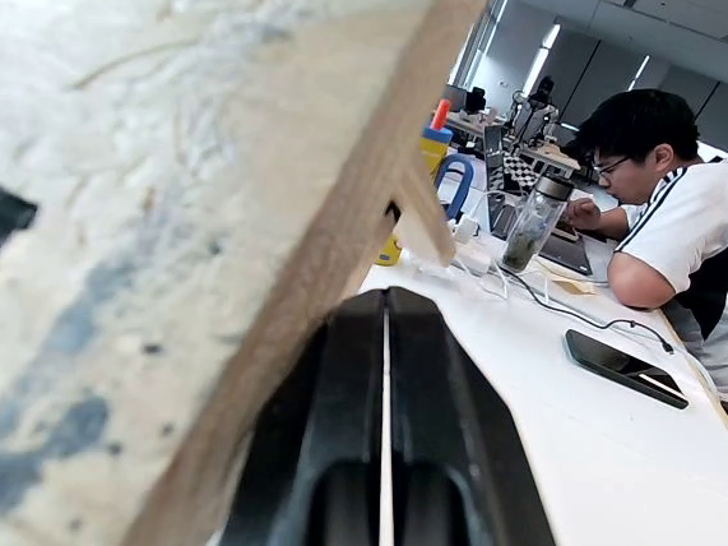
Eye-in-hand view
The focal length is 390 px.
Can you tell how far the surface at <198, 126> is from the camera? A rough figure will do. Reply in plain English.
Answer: Depth: 68 mm.
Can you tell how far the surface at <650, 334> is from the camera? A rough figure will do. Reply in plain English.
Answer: Depth: 655 mm.
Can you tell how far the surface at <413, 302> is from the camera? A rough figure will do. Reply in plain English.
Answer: Depth: 87 mm.
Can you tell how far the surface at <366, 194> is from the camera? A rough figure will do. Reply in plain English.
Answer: Depth: 78 mm.
